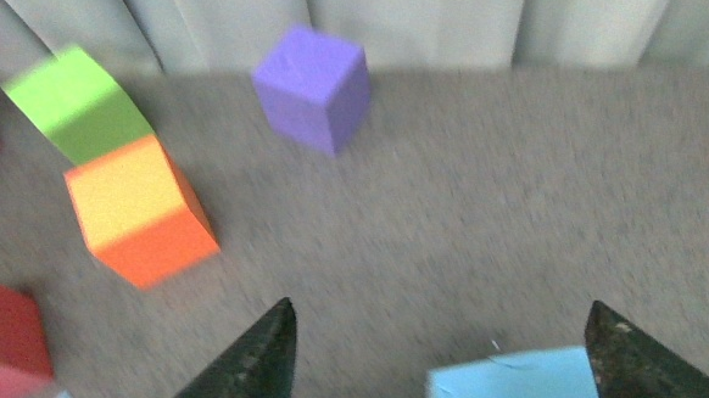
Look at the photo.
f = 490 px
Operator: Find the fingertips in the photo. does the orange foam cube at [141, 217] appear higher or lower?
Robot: higher
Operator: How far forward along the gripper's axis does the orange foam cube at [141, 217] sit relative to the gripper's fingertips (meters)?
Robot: 0.167 m
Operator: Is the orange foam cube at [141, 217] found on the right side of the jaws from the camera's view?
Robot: no
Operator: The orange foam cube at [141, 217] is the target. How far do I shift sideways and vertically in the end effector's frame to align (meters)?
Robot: 0.153 m to the left; 0.067 m down
